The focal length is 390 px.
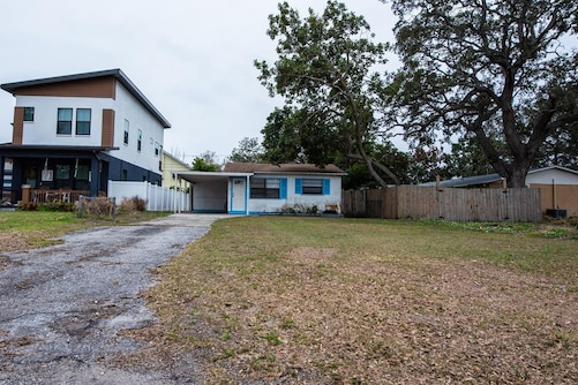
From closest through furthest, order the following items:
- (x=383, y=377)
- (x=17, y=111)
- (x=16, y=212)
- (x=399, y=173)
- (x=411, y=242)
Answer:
(x=383, y=377), (x=411, y=242), (x=16, y=212), (x=17, y=111), (x=399, y=173)

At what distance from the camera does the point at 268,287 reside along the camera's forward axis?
4.23 m

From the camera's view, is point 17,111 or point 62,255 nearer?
point 62,255

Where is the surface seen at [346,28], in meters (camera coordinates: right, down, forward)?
(2.81, -8.15, 19.21)

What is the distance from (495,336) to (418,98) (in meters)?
18.4

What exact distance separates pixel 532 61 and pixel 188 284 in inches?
835

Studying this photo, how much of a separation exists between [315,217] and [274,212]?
255cm

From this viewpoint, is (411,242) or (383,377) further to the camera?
(411,242)

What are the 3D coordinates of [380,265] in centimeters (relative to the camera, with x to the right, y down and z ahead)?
(129, 105, 569)

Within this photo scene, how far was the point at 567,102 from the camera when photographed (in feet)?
55.3

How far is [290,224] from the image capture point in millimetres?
14085

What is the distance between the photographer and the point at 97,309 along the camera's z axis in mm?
3431

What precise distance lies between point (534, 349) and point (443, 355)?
70 cm

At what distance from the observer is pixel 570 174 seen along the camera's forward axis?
26.5 meters

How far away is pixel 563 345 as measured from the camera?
9.83 feet

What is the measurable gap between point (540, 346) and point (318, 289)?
1.94 metres

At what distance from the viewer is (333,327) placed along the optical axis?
10.2 ft

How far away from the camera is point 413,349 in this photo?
2.78m

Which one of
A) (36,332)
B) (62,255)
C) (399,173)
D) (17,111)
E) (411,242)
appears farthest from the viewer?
(399,173)

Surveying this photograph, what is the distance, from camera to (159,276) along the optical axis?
4.72m

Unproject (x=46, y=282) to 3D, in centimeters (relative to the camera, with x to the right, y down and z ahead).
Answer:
(-279, 104, 425)

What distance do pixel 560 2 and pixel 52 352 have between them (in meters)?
21.7

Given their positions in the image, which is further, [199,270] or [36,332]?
[199,270]
